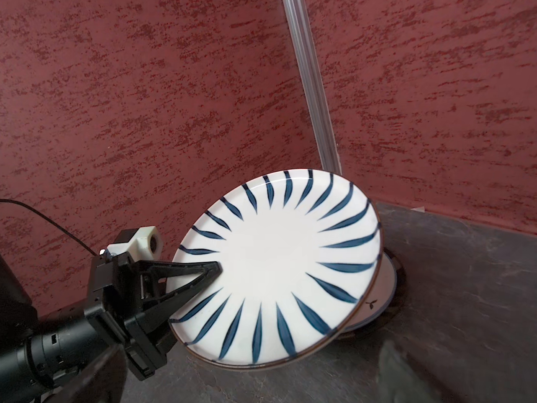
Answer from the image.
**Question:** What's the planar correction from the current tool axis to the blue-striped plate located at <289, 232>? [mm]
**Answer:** Right by 43 millimetres, down by 42 millimetres.

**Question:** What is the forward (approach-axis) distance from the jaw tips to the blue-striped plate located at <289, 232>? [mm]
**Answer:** 154 millimetres.

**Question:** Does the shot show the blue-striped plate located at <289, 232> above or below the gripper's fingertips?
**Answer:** Above.

